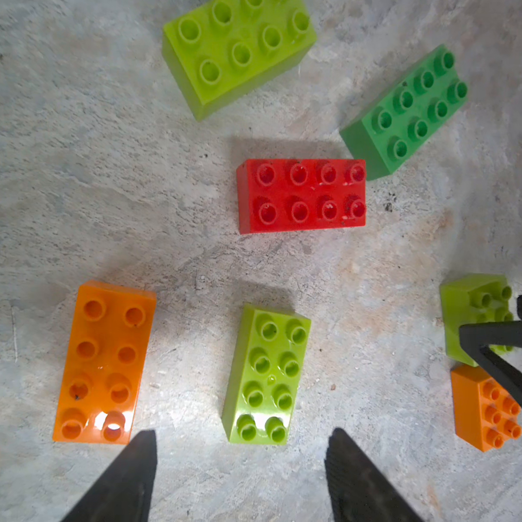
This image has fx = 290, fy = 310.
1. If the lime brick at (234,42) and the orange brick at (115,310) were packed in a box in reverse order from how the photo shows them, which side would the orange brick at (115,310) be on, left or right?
right
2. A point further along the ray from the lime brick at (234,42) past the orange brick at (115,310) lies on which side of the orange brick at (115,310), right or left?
left
